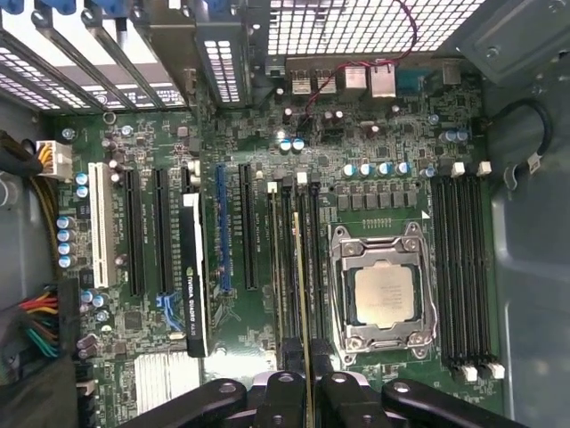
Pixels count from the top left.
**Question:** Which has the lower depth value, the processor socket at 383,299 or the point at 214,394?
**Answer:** The point at 214,394 is closer to the camera.

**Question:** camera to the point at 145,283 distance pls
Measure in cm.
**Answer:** It's 25.3 centimetres away.

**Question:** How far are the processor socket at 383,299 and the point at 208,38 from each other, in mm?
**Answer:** That's roughly 201 millimetres.

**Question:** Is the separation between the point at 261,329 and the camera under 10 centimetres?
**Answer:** no

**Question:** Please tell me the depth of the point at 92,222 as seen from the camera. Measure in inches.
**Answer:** The point at 92,222 sits about 9.3 inches away.

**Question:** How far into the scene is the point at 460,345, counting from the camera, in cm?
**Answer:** I'd say 26.4 centimetres.

